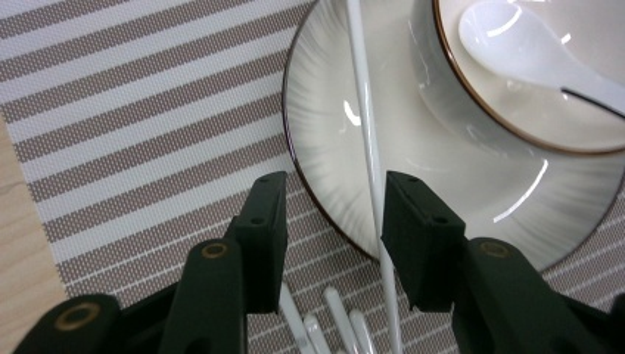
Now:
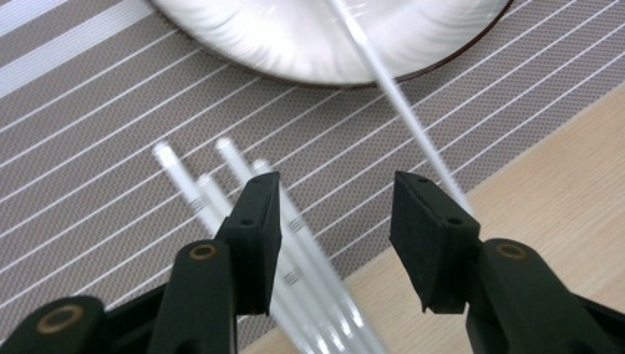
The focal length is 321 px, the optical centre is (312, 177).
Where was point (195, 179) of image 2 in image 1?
[299, 314]
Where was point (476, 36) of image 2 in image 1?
[557, 260]
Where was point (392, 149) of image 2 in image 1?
hidden
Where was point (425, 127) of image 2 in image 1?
hidden
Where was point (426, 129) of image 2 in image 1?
hidden
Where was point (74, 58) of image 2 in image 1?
[224, 198]
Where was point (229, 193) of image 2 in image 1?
[324, 331]
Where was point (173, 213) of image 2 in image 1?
[276, 339]
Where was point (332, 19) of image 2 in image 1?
hidden
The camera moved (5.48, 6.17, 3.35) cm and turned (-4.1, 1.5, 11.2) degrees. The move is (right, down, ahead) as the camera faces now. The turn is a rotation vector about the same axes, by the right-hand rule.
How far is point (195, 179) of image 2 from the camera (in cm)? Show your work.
Same point in image 1: (299, 314)
Lens distortion: small
Corrected for the turn = (299, 314) rotated by (4.1, -1.5, -11.2) degrees = (315, 289)
Shift in x = 315 − 195 = 120 px
Pixels from centre = 315 − 312 = 3 px
Depth = (focal length × move right − pixels from centre × move ahead) / shift = (321 × 5.48 − 3 × 3.35) / 120 = (1759.08 − 10.05) / 120 = 1749.03 / 120 = 14.6 cm
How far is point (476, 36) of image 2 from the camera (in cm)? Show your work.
Same point in image 1: (557, 260)
Lens distortion: small
Corrected for the turn = (557, 260) rotated by (4.1, -1.5, -11.2) degrees = (550, 188)
Shift in y = 188 − 36 = 152 px
Pixels from centre = 188 − 177 = 11 px
Depth = (focal length × move down − pixels from centre × move ahead) / shift = (321 × 6.17 − 11 × 3.35) / 152 = (1980.57 − 36.85) / 152 = 1943.72 / 152 = 12.8 cm
